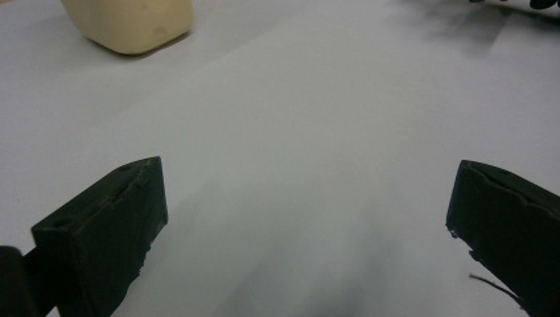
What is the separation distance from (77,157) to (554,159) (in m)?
0.30

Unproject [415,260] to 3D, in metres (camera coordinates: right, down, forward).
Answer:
(0.066, 0.050, 0.139)

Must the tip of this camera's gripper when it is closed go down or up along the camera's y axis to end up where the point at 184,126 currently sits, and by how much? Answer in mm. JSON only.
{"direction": "up", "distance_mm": 29}

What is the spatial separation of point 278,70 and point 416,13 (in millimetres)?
209

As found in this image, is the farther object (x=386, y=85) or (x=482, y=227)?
(x=386, y=85)

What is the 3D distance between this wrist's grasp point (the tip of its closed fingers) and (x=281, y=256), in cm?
4.7

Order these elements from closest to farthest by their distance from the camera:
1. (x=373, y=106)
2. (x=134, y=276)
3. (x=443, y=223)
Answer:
(x=134, y=276) < (x=443, y=223) < (x=373, y=106)

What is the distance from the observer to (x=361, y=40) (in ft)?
0.93

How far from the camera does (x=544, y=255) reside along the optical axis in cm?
6.2

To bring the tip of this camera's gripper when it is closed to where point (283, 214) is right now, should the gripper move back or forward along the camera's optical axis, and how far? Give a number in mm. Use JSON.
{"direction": "forward", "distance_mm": 39}

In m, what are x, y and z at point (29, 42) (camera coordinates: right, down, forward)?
(-0.219, -0.101, 0.249)

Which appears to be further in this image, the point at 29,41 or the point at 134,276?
the point at 29,41

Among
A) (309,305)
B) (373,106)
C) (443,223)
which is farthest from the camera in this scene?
(373,106)

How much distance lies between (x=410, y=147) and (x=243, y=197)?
11.5 cm

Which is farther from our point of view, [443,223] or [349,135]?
[349,135]

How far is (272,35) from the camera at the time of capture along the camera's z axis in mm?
280

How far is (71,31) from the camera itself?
26.6 cm

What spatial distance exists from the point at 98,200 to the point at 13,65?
0.810 feet

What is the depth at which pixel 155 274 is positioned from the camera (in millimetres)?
129

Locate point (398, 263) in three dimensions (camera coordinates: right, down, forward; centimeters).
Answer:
(5.7, 5.1, 13.8)

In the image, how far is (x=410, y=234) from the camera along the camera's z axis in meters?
0.15

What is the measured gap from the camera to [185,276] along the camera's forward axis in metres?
0.13

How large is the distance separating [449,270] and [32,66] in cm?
31.9

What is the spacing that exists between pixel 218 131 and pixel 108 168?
6.8 cm

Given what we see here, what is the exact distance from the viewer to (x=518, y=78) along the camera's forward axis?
0.25 m

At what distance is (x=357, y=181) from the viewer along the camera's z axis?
169 millimetres

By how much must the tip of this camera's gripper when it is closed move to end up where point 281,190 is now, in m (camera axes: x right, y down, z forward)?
(-0.009, 0.011, 0.049)
